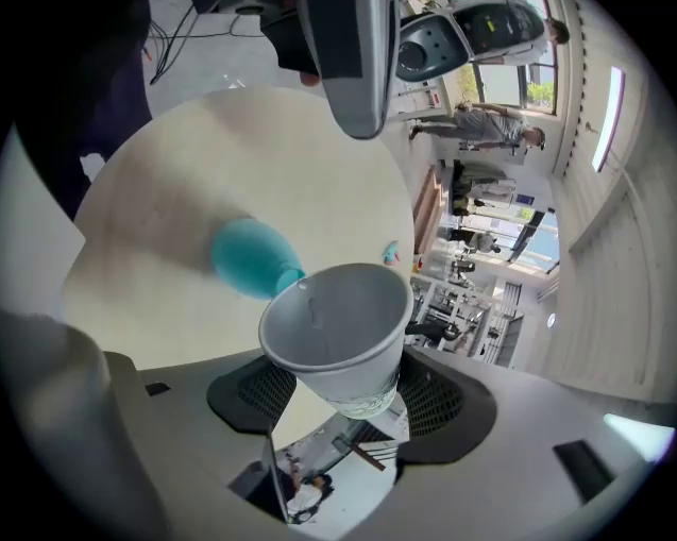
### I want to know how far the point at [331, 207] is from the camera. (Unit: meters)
approximately 0.305 metres

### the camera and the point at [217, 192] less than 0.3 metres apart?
yes

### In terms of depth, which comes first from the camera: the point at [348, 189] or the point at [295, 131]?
the point at [295, 131]

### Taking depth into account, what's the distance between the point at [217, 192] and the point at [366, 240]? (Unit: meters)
approximately 0.349 metres

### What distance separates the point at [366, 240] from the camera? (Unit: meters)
approximately 0.426 metres

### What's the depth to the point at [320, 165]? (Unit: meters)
approximately 0.259 metres

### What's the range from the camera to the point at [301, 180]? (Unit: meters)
approximately 0.239 metres

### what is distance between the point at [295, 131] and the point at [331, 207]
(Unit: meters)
approximately 0.151 metres

